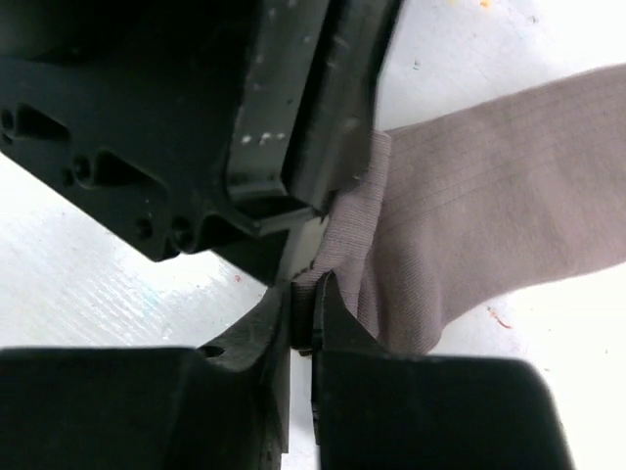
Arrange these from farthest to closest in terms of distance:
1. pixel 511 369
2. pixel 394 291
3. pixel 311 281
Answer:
1. pixel 394 291
2. pixel 311 281
3. pixel 511 369

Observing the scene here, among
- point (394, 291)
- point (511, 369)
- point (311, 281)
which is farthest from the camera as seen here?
point (394, 291)

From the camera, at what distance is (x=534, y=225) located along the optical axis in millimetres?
159

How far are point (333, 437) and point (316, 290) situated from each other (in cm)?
9.3

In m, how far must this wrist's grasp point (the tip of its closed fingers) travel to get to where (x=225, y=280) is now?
0.037

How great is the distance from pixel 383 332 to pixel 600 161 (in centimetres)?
11.6

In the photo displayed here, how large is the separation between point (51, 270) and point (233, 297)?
7.6cm

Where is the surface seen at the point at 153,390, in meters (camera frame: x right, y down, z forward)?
(-0.014, 0.013, 0.032)

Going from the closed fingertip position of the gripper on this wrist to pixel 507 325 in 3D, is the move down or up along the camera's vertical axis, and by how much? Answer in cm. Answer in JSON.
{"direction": "down", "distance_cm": 2.2}

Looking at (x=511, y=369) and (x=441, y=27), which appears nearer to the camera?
(x=511, y=369)

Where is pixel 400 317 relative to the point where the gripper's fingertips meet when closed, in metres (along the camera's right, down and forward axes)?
(0.037, 0.016, 0.006)

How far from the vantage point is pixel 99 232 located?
15.9cm

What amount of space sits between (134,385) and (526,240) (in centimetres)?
16.3

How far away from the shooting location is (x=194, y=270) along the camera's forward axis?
161 millimetres

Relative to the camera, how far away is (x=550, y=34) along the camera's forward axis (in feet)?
0.529

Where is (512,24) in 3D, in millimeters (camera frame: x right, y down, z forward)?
(81, -88, 160)

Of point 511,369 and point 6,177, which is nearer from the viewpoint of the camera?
point 511,369

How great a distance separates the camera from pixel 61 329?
160 mm

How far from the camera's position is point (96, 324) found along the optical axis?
6.32 inches

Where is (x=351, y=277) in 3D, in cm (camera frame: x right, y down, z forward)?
(1.2, 1.7, 14.8)

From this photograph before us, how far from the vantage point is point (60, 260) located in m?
0.159

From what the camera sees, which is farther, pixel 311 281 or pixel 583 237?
pixel 583 237

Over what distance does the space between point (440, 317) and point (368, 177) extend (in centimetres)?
6.5

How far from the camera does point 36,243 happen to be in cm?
15.8

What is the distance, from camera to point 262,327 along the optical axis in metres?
0.090

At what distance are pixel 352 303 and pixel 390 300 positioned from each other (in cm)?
1.7

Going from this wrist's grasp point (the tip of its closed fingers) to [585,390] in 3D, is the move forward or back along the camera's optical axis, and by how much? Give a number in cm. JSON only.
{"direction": "forward", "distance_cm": 2.0}
